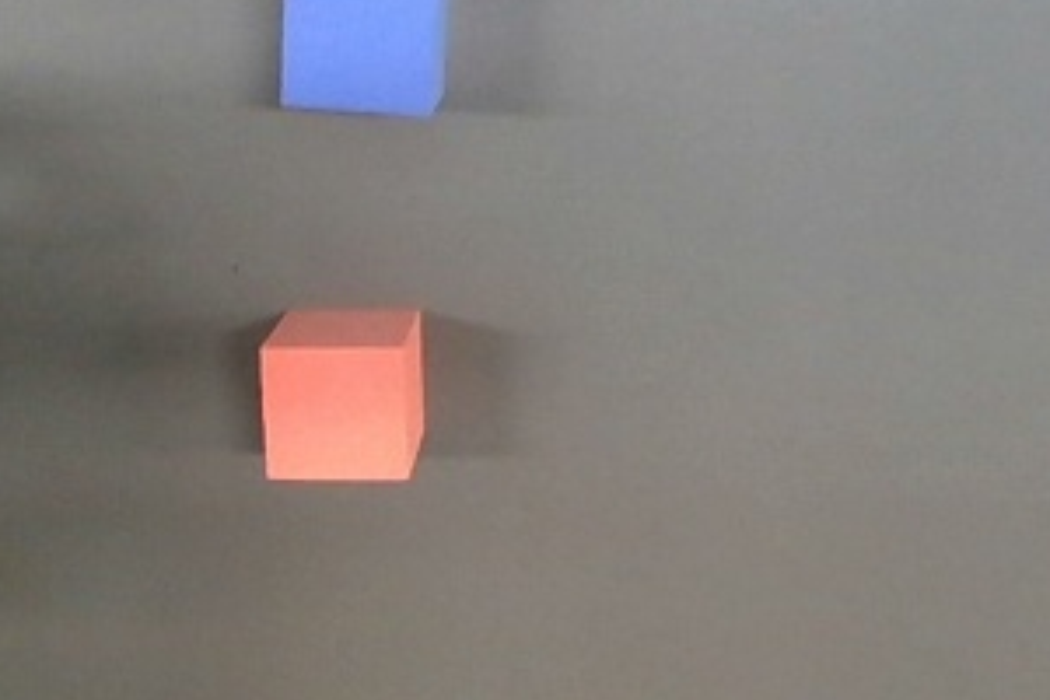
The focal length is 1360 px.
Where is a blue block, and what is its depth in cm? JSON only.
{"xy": [362, 19], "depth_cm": 54.0}
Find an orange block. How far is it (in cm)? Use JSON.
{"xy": [344, 397], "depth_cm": 57.9}
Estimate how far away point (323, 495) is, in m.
0.659
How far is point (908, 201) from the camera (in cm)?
61.0
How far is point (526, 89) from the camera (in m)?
0.604
